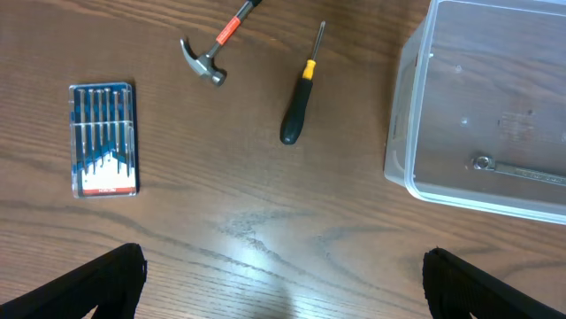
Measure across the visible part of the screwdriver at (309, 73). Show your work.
True size ~ 14.6 cm
Edge pixels: (286, 143), (325, 26)
Size in pixels = sqrt((325 - 286)**2 + (143 - 26)**2) = 123 px
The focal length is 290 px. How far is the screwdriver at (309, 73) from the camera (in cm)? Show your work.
Depth = focal length * true size / size in pixels = 290 * 14.6 / 123 = 34.4 cm
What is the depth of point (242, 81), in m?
0.34
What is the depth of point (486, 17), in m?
0.30
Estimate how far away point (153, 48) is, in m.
0.34
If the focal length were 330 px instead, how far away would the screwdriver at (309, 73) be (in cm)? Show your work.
Depth = focal length * true size / size in pixels = 330 * 14.6 / 123 = 39.2 cm
